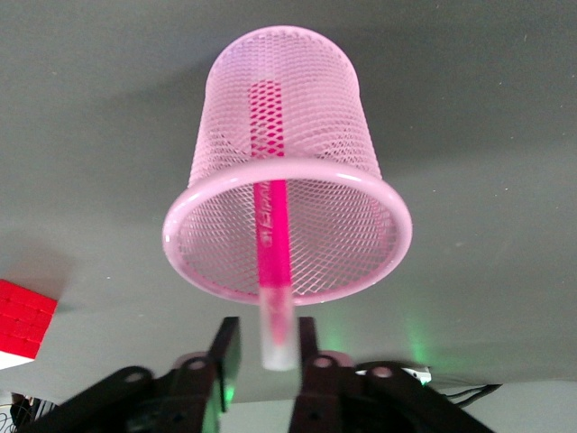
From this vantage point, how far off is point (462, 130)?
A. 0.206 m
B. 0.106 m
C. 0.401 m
A
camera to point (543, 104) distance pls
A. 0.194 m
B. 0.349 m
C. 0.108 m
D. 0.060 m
A
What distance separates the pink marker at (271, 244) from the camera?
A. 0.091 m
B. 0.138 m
B
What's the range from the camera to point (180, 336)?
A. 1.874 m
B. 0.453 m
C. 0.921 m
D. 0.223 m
B
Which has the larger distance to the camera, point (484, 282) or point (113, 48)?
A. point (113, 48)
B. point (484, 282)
B
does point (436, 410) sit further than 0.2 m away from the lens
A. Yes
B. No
B
